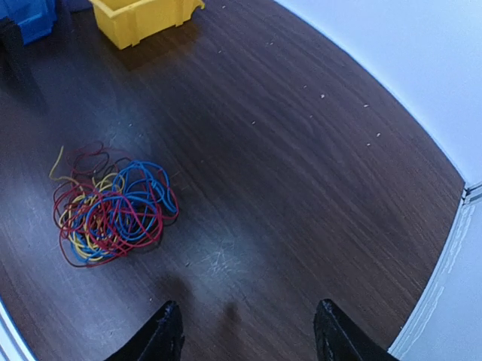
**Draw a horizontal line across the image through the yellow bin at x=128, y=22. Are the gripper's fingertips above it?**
No.

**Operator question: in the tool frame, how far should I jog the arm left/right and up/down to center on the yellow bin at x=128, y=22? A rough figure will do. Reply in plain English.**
To line the gripper up with the yellow bin at x=128, y=22 in its own frame, it should move 18 centimeters to the left and 18 centimeters up.

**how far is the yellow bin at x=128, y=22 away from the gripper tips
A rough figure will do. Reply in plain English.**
The distance separating the yellow bin from the fingertips is 40 centimeters.

